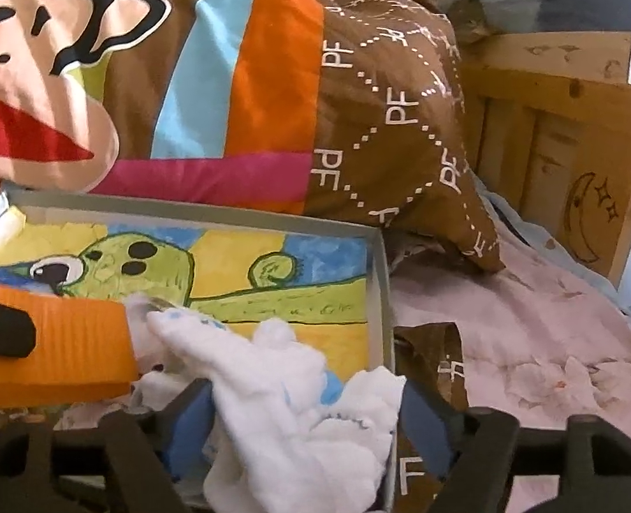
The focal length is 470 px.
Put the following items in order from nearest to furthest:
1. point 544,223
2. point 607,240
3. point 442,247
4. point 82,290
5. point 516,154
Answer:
point 82,290
point 442,247
point 607,240
point 544,223
point 516,154

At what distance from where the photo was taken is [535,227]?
0.550m

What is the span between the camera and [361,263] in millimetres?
329

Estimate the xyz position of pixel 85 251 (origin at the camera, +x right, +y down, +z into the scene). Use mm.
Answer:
(-173, -5, 329)

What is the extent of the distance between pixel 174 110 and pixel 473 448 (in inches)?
13.06

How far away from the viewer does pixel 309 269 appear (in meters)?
0.327

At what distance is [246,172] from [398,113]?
0.384ft

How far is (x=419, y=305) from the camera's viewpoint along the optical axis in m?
0.326

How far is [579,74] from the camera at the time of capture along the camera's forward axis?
19.22 inches

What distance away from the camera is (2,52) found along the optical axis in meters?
0.337

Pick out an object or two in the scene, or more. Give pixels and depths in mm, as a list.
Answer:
- pink sheet [537, 350]: 282 mm

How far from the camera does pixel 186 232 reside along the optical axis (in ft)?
1.143

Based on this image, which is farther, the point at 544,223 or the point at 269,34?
the point at 544,223

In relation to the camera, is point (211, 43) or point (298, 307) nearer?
point (298, 307)

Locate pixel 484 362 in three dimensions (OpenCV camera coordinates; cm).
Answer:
(10.2, 6.2, 26.9)

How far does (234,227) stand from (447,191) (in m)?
0.156

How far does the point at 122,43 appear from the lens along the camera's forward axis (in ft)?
1.178

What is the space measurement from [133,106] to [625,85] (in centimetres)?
45.5
